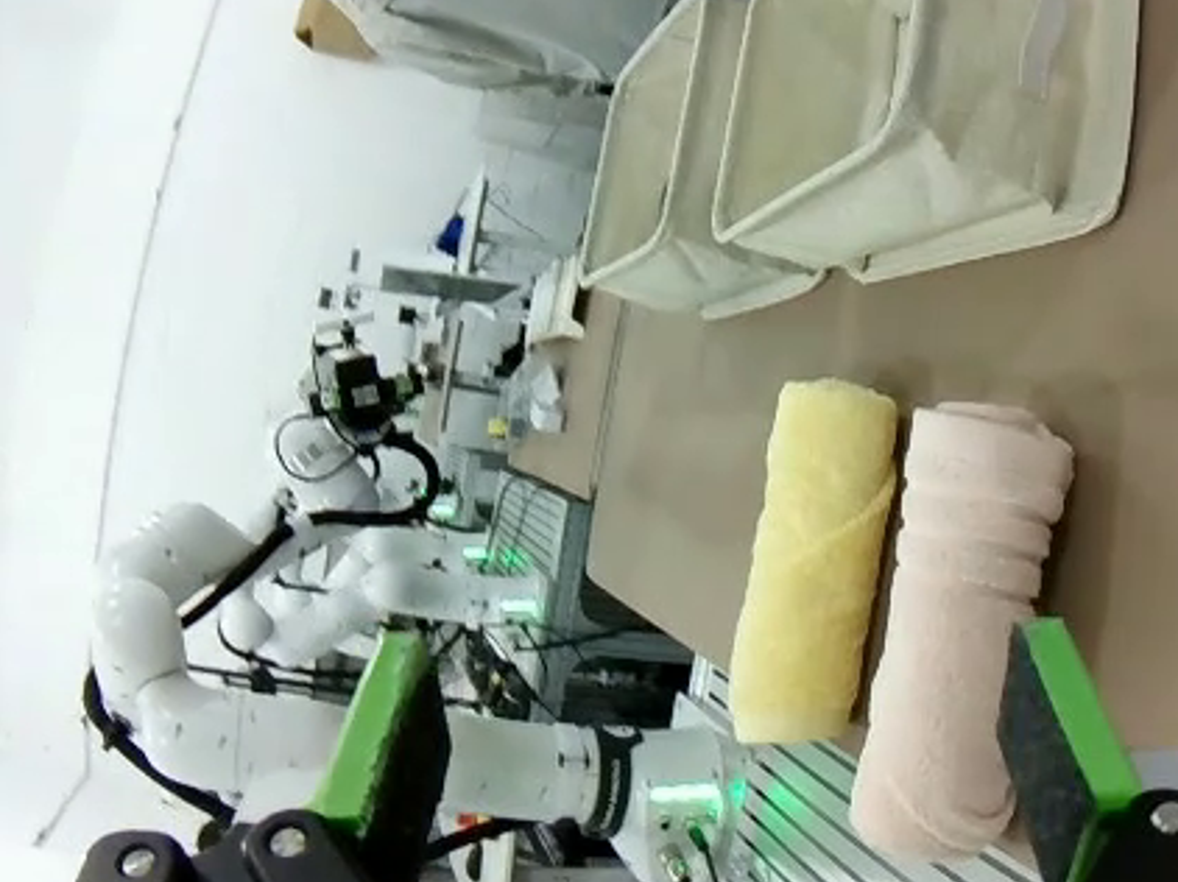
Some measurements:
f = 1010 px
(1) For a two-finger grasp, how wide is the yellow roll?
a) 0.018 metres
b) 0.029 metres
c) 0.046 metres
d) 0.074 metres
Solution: d) 0.074 metres
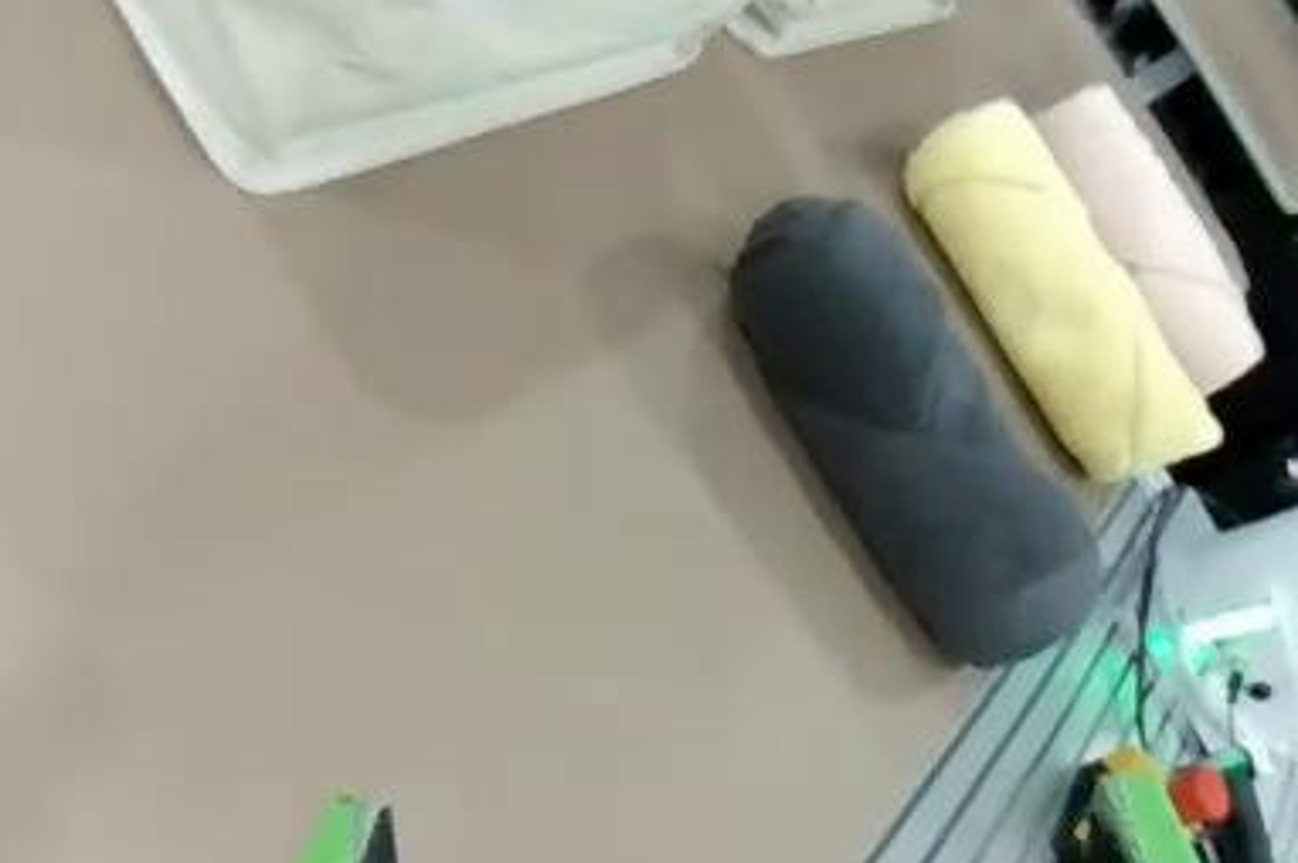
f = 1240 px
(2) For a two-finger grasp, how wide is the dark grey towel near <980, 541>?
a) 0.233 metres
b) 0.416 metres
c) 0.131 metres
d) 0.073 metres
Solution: d) 0.073 metres
